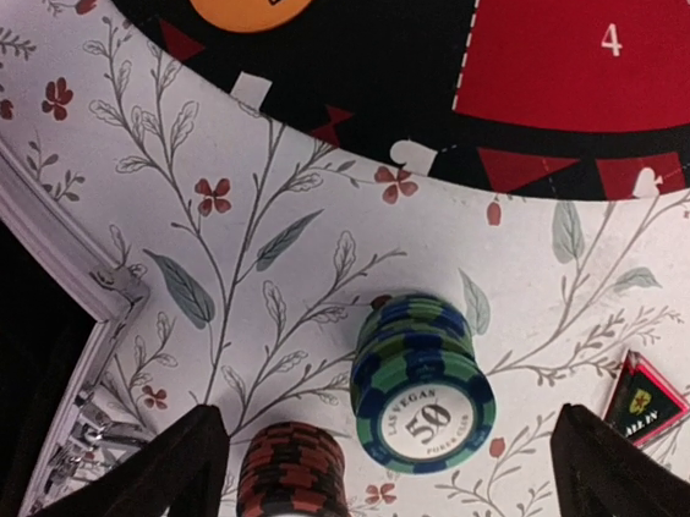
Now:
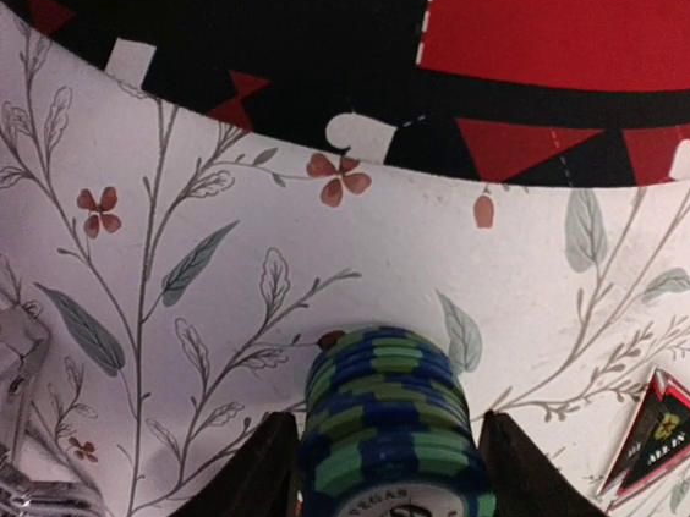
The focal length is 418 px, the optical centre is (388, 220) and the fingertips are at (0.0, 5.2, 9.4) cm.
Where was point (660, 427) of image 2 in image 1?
[633, 401]
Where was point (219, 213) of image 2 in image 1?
[309, 203]
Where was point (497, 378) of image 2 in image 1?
[501, 342]
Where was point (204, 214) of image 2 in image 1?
[298, 203]
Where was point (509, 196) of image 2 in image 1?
[512, 203]
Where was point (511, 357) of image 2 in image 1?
[512, 326]
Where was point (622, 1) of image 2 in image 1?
[599, 65]
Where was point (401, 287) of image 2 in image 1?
[434, 264]
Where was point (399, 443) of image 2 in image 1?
[431, 354]
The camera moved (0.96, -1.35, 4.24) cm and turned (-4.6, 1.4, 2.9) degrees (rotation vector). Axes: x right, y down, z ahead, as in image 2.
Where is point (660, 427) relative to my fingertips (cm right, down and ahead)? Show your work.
Same point in image 1: (633, 401)
Lens distortion: too large to triangulate
Depth ≈ 12.1 cm
Right of the camera ≈ 10.2 cm
Down from the camera ≈ 7.8 cm
From the fingertips = (right, down, depth) - fingertips = (10.2, 7.8, 12.1) - (0.0, 5.2, 9.4) = (10.2, 2.6, 2.7) cm
Between the fingers? no
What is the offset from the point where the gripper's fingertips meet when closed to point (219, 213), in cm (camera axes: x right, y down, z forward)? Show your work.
Same point in image 1: (309, 203)
Lens distortion: too large to triangulate
Depth ≈ 9.2 cm
Right of the camera ≈ -3.9 cm
Down from the camera ≈ -0.2 cm
From the fingertips = (right, down, depth) - fingertips = (-3.9, -0.2, 9.2) - (0.0, 5.2, 9.4) = (-3.9, -5.4, -0.2) cm
Between the fingers? no
